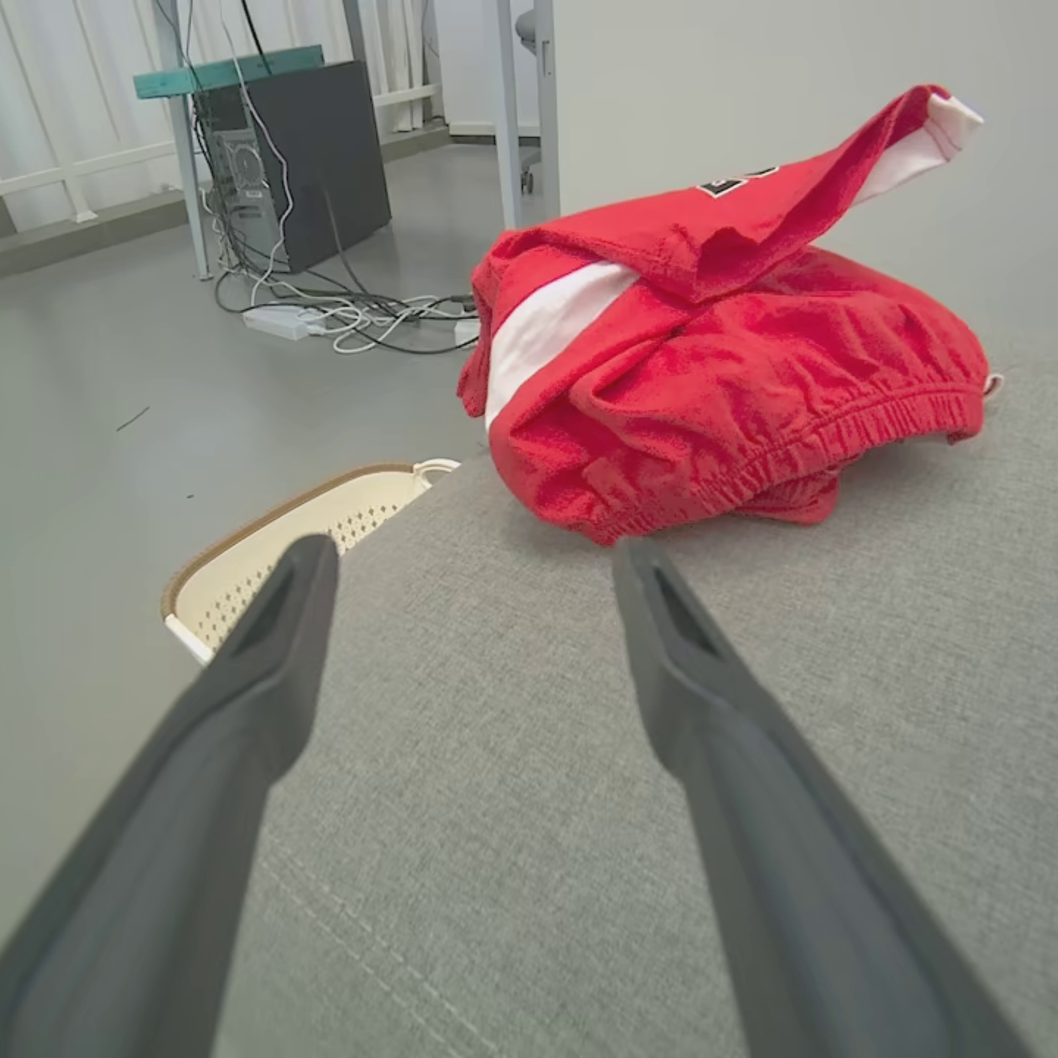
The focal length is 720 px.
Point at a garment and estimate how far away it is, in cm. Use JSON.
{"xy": [732, 382], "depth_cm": 24.1}
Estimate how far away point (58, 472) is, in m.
1.113
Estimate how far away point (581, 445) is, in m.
0.256
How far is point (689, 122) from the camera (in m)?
0.763
